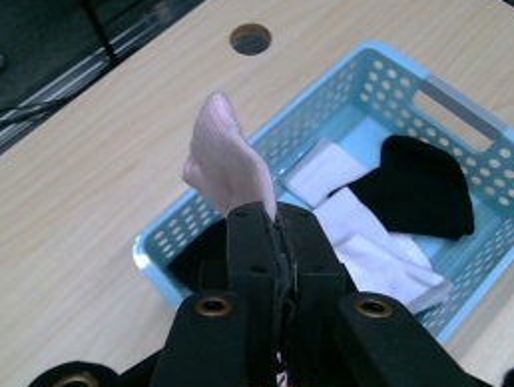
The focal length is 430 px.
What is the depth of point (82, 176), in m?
0.454
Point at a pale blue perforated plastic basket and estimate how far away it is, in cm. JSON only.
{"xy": [355, 108], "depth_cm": 46.4}
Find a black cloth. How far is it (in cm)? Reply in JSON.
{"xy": [415, 192], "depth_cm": 40.6}
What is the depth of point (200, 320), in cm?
7.0
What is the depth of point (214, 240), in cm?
41.0
